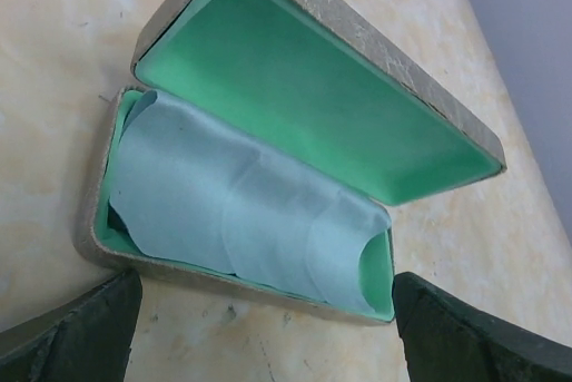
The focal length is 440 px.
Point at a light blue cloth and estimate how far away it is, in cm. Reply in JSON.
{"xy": [207, 197], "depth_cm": 17.0}
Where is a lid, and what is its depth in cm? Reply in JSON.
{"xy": [237, 45], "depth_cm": 13.9}
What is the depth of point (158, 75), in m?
0.15
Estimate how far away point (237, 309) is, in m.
0.18
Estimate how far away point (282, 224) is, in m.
0.19
